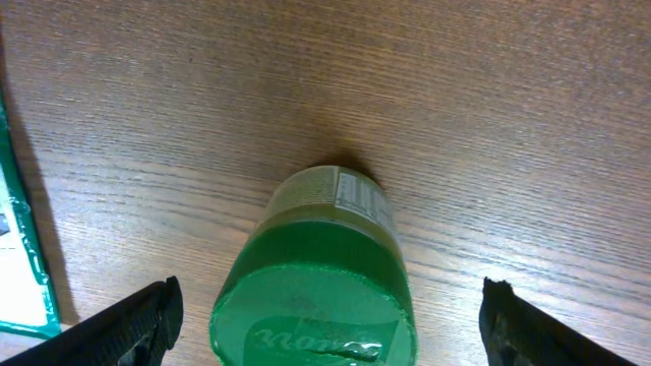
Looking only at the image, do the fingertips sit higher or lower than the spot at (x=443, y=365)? higher
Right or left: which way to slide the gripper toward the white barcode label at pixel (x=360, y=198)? right
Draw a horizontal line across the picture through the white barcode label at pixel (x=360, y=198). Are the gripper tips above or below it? below
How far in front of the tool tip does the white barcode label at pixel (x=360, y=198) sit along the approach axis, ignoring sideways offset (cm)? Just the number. 4.5
